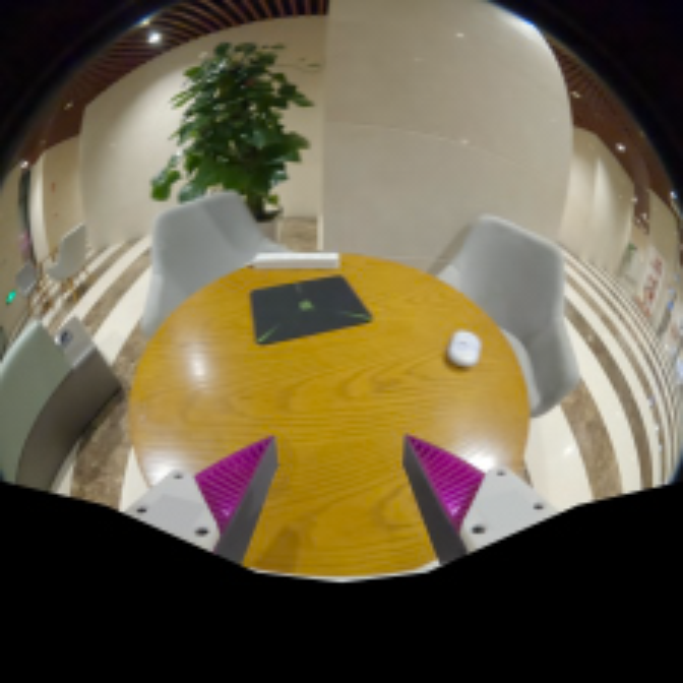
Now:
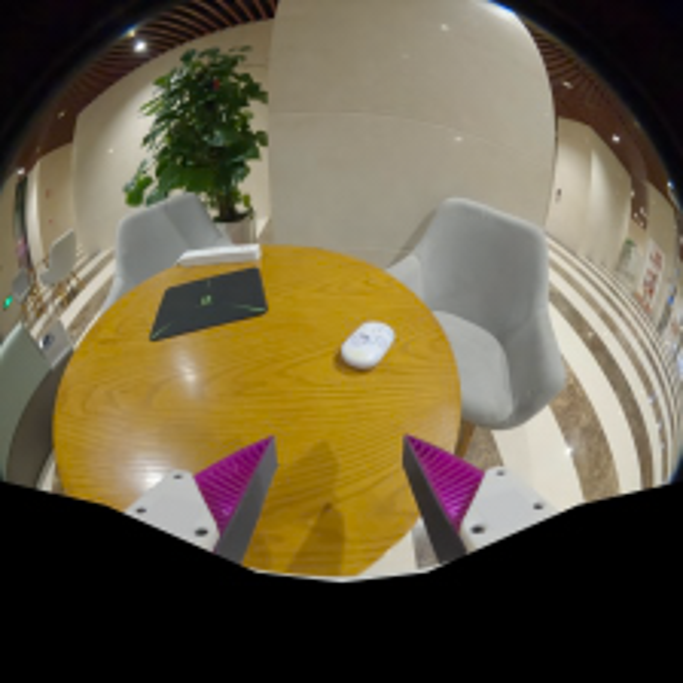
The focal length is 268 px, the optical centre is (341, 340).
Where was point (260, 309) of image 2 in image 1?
[363, 316]
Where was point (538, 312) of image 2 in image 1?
[556, 320]
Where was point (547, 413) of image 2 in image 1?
[557, 408]
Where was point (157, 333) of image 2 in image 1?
[263, 337]
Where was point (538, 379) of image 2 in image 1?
[559, 376]
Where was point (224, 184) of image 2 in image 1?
[262, 185]
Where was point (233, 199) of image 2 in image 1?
[264, 199]
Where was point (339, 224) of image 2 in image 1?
[385, 233]
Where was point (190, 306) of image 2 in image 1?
[290, 311]
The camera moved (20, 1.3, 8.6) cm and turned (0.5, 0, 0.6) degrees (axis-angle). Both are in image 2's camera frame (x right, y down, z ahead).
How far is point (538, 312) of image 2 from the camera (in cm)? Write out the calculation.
In image 1: (556, 320)
Lens distortion: too large to triangulate
Estimated depth ~ 78.2 cm
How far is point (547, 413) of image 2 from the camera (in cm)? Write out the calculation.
In image 1: (557, 408)
Lens distortion: too large to triangulate
Estimated depth ~ 118.0 cm
